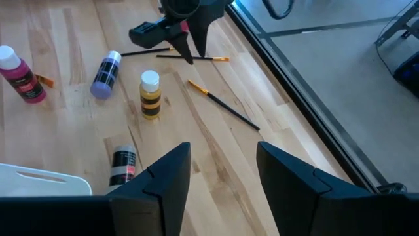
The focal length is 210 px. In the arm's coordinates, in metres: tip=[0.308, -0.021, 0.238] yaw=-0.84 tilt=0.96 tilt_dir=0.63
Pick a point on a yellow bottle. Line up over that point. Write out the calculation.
Yellow bottle: at (151, 95)
Going straight down, the gripper lands at: (189, 221)
Gap right in the picture ~ -0.076 m
Gap up in the picture ~ 0.168 m
Picture right, in the arm's axes = (cos(yaw), sin(yaw)) = (cos(-0.84), sin(-0.84)) = (0.667, -0.745)
Picture up, in the arm's axes = (-sin(yaw), cos(yaw)) = (0.745, 0.667)
Move = gap right * picture right + gap up * picture up = -0.076 * (0.667, -0.745) + 0.168 * (0.745, 0.667) = (0.074, 0.169) m
Goal = tip + move = (0.308, -0.021) + (0.074, 0.169) = (0.382, 0.148) m
Distance to move = sqrt(0.074**2 + 0.169**2) = 0.184 m
Already lined up (within 0.02 m)? 0.184 >= 0.02, so no
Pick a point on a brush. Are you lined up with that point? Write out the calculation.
Brush: at (222, 104)
Going straight down, the gripper lands at: (189, 221)
Gap right in the picture ~ 0.056 m
Gap up in the picture ~ 0.220 m
Picture right, in the arm's axes = (cos(yaw), sin(yaw)) = (cos(-0.84), sin(-0.84)) = (0.667, -0.745)
Picture up, in the arm's axes = (-sin(yaw), cos(yaw)) = (0.745, 0.667)
Move = gap right * picture right + gap up * picture up = 0.056 * (0.667, -0.745) + 0.220 * (0.745, 0.667) = (0.201, 0.105) m
Goal = tip + move = (0.308, -0.021) + (0.201, 0.105) = (0.509, 0.084) m
Distance to move = sqrt(0.201**2 + 0.105**2) = 0.227 m
Lined up (within 0.02 m)? 0.227 >= 0.02, so no
